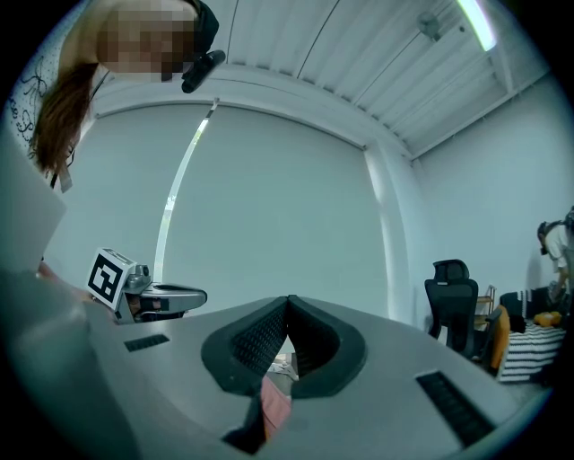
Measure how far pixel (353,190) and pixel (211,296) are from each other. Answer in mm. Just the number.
1358
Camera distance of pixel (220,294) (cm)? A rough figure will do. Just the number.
64
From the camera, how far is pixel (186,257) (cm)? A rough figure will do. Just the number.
63
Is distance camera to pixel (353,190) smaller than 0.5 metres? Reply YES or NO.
NO.
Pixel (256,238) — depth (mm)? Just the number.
780
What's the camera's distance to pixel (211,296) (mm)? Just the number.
621
